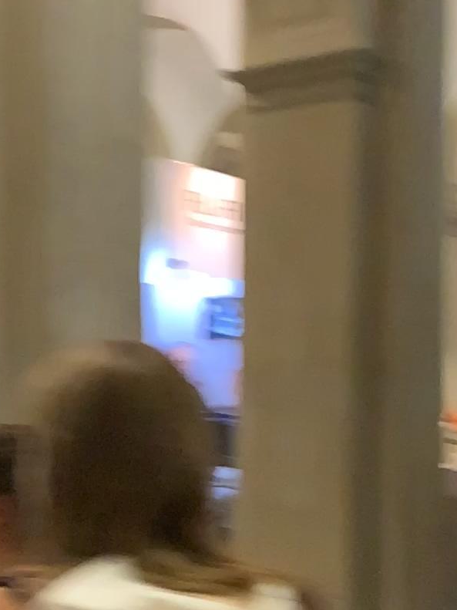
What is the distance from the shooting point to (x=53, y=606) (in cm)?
110

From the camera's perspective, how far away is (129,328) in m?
3.89

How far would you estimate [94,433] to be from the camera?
3.78 ft

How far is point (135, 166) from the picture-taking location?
13.2ft

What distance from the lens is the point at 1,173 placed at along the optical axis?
3.63 meters

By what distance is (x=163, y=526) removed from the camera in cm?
116

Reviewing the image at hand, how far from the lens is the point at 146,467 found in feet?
3.76
